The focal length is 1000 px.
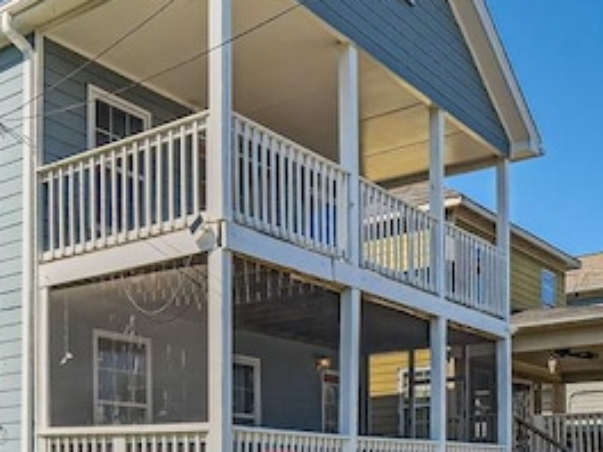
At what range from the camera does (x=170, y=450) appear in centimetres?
917

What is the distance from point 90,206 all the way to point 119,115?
6.55 ft

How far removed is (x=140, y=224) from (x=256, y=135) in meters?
1.70

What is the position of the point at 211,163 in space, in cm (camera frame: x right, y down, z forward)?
(-80, -56, 886)

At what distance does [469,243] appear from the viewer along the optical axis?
1393 cm

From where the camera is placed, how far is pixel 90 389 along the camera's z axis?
1145 cm

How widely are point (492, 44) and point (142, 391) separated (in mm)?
7079

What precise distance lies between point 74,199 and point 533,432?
9614 mm

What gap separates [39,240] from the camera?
395 inches

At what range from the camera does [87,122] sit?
1070 centimetres

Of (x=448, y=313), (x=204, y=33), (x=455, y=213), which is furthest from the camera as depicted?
(x=455, y=213)

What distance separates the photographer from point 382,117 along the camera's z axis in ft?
45.6

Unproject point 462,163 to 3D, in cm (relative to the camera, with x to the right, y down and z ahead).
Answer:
(249, -99, 1607)

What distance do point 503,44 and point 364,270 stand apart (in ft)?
18.7

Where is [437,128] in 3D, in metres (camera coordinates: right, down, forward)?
(1.76, -1.28, 13.41)

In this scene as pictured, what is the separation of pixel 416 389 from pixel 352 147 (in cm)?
930

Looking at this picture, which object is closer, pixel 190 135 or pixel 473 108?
pixel 190 135

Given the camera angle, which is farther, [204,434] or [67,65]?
[67,65]

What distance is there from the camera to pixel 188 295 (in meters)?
11.1

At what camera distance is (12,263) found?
33.2 feet

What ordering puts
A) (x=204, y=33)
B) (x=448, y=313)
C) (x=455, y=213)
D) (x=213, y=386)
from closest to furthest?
(x=213, y=386) < (x=204, y=33) < (x=448, y=313) < (x=455, y=213)

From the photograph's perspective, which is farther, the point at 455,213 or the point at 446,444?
the point at 455,213

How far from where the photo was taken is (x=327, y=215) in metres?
10.6
